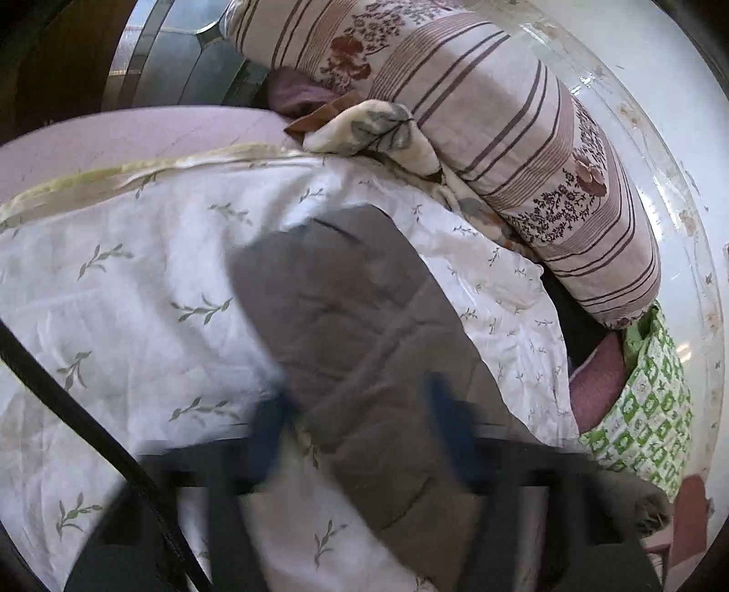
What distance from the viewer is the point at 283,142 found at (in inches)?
7.55

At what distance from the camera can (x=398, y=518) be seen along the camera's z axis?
98 millimetres

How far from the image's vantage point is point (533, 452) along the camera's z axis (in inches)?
2.41

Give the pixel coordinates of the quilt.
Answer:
(114, 296)

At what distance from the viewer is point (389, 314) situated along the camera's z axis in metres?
0.13

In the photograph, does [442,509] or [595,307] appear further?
[595,307]

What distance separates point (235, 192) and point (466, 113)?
23.2 cm

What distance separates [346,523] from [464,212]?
29.6cm

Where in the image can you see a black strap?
(91, 419)

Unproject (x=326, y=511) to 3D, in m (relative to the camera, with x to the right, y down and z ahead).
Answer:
(-0.016, 0.090, 0.096)

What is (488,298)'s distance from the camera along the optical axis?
28.7 cm

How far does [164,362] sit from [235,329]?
36 mm

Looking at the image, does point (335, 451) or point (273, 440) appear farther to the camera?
point (335, 451)

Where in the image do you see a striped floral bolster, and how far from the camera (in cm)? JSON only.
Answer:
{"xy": [524, 150], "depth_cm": 22.4}

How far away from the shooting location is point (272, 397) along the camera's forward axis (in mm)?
106

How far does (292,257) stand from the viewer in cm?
12.5

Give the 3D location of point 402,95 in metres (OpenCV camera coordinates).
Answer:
(0.040, -0.212, 0.225)

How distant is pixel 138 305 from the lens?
0.272 feet

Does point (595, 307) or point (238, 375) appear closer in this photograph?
point (238, 375)

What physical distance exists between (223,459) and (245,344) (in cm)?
5.7
